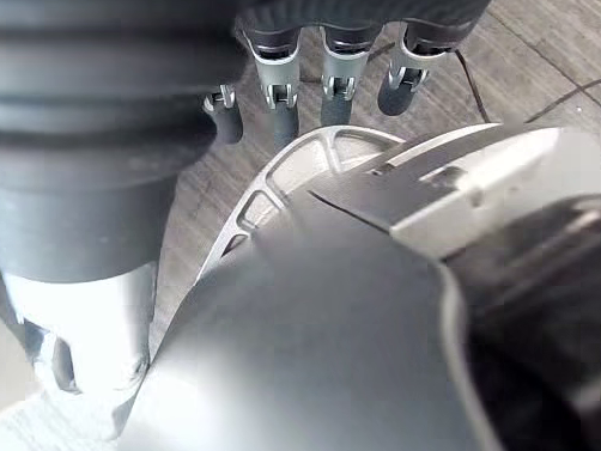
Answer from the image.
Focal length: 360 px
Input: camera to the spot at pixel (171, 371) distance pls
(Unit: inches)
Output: ~2.8 in
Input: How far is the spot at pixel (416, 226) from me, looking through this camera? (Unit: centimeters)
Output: ~7.9 cm
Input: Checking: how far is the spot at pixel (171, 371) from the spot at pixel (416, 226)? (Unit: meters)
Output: ~0.060 m
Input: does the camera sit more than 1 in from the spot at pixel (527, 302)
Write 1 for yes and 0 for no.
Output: 1
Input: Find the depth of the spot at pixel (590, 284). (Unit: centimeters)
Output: ~7.7 cm
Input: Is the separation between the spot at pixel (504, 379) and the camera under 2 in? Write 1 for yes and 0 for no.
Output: 0
